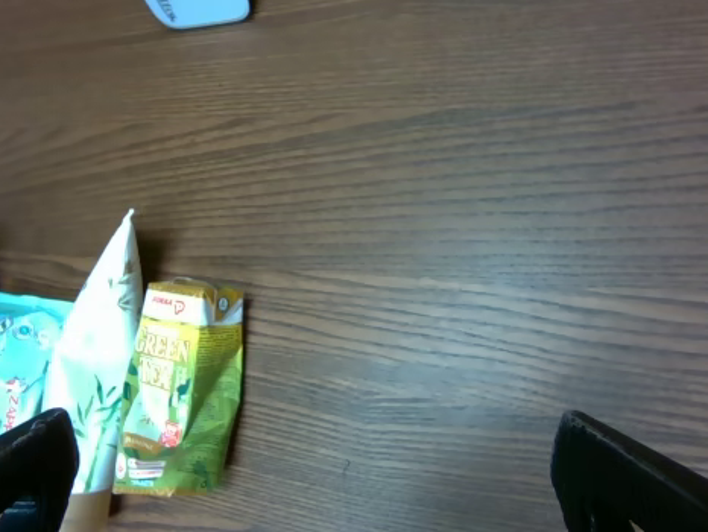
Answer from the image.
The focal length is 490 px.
Q: What's the along-axis gap between the gripper tips and the teal packet? In metres, please. Roughly is fine. Format: JSON
A: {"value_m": 0.24}
